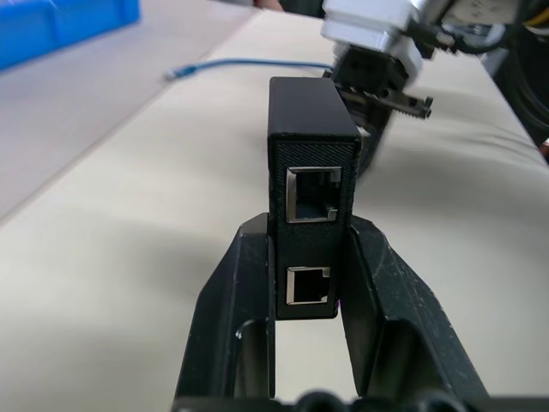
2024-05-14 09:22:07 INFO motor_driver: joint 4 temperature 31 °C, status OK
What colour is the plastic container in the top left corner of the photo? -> Bright blue
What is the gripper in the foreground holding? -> It is holding a small black box with two metal-rimmed ports on its face.
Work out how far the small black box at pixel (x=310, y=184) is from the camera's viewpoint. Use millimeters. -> Approx. 77 mm.
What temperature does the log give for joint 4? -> The log gives joint 4's temperature as 31 °C.
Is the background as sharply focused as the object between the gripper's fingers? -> No, the background is blurrier than the object between the fingers.
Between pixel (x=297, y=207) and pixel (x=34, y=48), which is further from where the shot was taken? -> Pixel (x=34, y=48).
